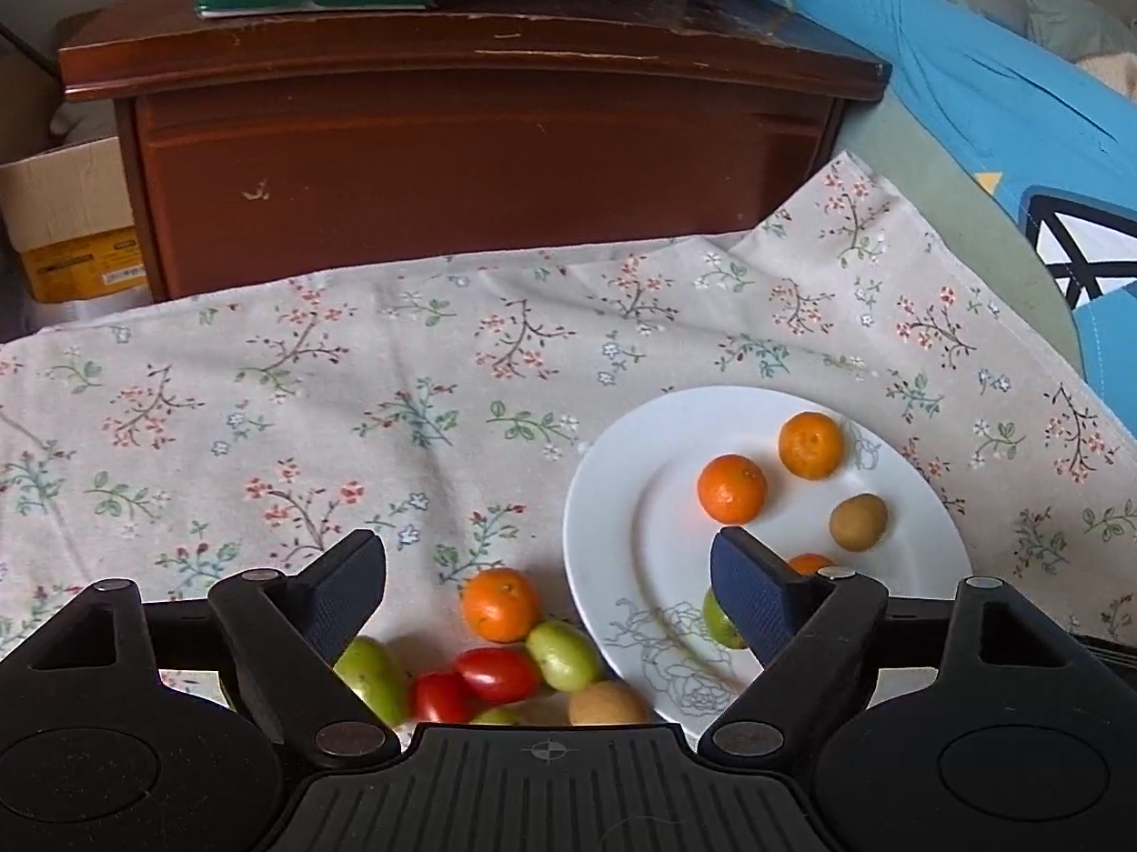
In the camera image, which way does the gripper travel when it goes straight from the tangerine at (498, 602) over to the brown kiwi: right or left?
right
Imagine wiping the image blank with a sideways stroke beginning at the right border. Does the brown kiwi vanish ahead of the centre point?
yes
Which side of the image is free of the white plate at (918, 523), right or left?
left
